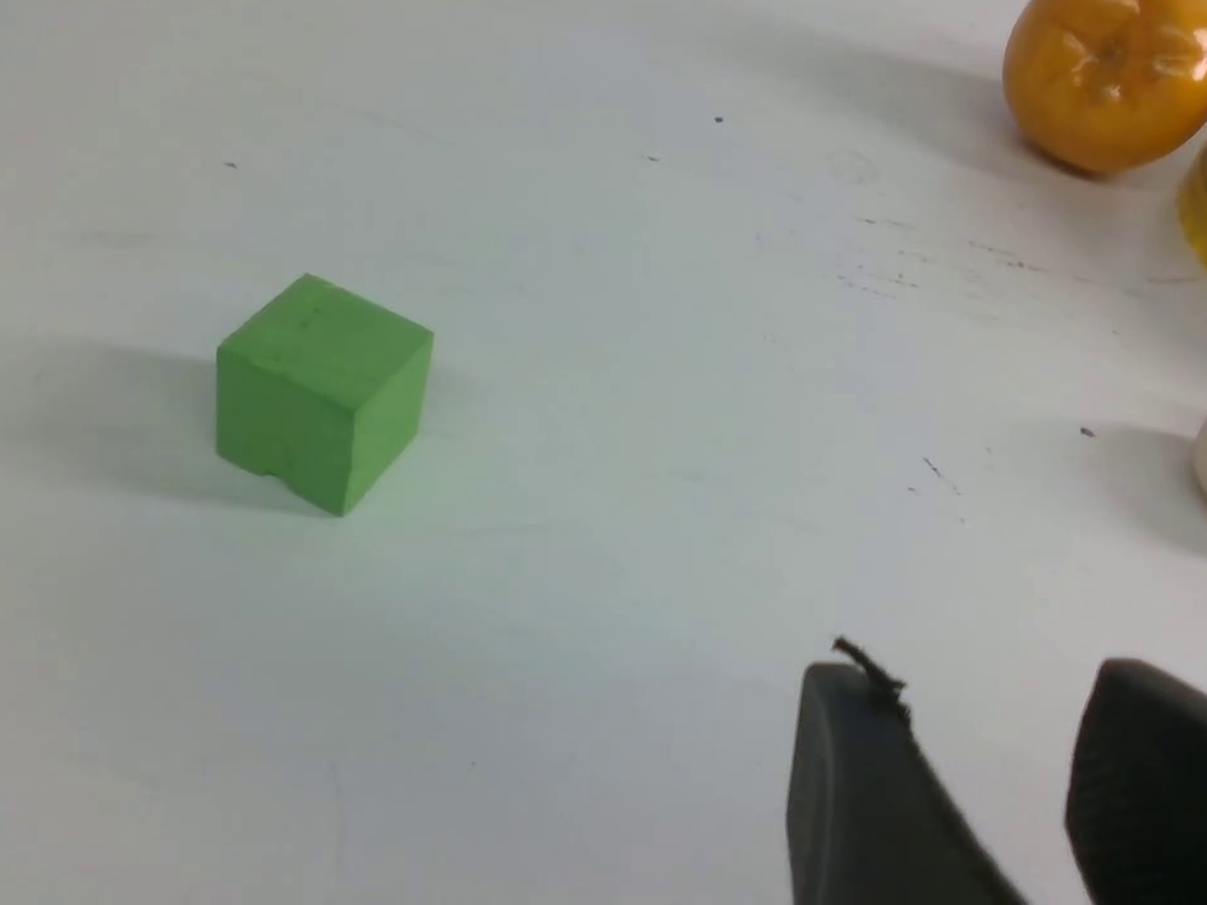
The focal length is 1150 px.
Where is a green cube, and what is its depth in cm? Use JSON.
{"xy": [324, 393], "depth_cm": 24.5}
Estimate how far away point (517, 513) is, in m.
0.282
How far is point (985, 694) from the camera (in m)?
0.269
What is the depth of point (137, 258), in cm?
32.1
